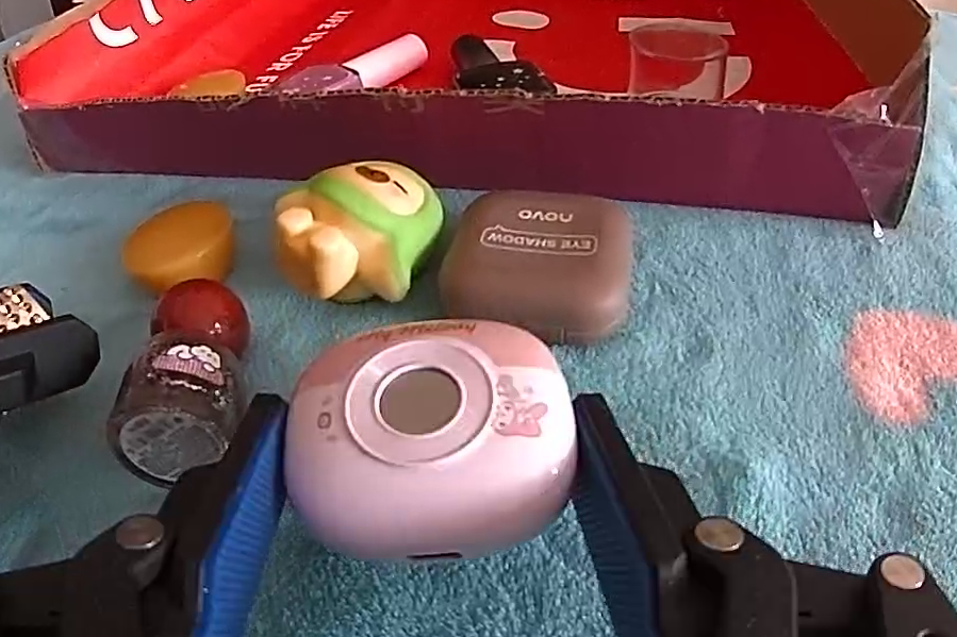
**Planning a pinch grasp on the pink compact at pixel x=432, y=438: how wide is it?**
About 4.8 centimeters across.

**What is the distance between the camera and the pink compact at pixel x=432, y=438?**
It's about 9.9 centimeters away.

